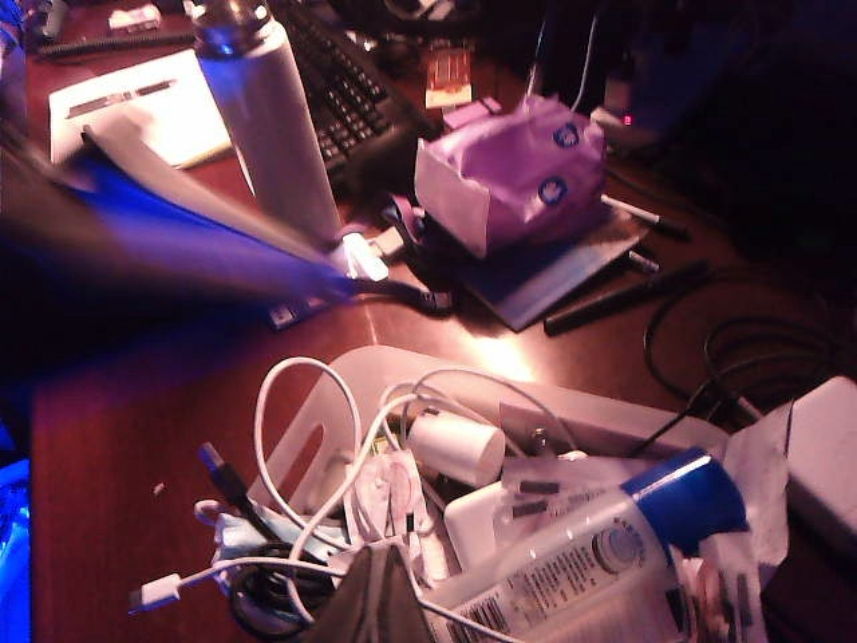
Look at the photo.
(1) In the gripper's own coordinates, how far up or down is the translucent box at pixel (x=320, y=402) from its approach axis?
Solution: Down 13.4 cm.
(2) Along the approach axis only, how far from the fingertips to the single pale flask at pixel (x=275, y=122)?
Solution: ~39.7 cm.
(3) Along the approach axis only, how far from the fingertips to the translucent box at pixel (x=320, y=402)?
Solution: ~20.0 cm.
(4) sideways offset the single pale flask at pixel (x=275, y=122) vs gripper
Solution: Left 11.9 cm.
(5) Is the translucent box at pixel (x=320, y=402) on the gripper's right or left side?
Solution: Left.
